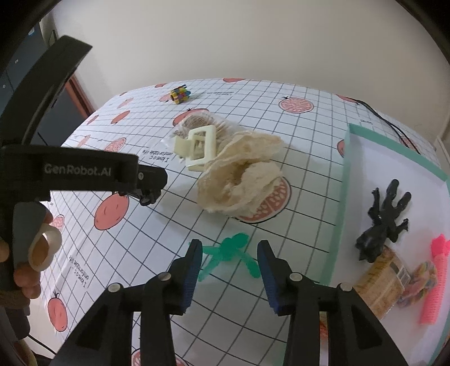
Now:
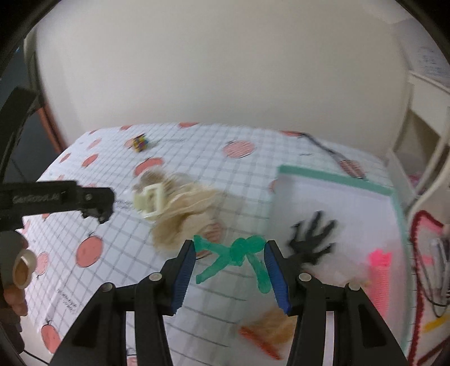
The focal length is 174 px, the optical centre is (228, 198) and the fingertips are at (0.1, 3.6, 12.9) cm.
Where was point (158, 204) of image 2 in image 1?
[208, 149]
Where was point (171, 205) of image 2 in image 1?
[226, 150]
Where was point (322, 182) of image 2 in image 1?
[391, 152]
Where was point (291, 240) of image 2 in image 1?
[371, 208]
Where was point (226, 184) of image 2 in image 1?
[287, 138]
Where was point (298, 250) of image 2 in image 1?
[379, 222]
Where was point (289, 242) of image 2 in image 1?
[371, 209]
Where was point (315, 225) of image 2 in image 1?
[395, 194]
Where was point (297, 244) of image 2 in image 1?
[379, 214]
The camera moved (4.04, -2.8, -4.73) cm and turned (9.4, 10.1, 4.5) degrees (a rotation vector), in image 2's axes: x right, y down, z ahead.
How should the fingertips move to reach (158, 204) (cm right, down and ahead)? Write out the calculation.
Same point in image 1: (208, 149)
Lens distortion: small
Without the rotation = (208, 149) rotated by (-9.4, -10.1, -4.5) degrees = (174, 180)
Parallax in y = 180 - 204 = -24 px
Pixels from centre = 180 - 198 = -18 px
Depth = (focal length * move down - pixels from centre * move ahead) / parallax = (174 * (-2.8) - (-18) * (-4.73)) / (-24) = (-487.2 - 85.14) / (-24) = -572.34 / (-24) = 23.8 cm
Right of the camera ≈ -10.1 cm
Down from the camera ≈ 0.9 cm
From the fingertips = (right, down, depth) - fingertips = (-10.1, 0.9, 23.8) - (0.1, 3.6, 12.9) = (-10.2, -2.7, 10.9) cm
Between the fingers? no
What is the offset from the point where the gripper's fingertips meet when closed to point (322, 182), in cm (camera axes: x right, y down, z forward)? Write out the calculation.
Same point in image 1: (391, 152)
Lens distortion: too large to triangulate
Estimated depth ≈ 25.8 cm
Right of the camera ≈ 15.7 cm
Down from the camera ≈ -2.6 cm
From the fingertips = (right, down, depth) - fingertips = (15.7, -2.6, 25.8) - (0.1, 3.6, 12.9) = (15.6, -6.2, 12.9) cm
Between the fingers? no
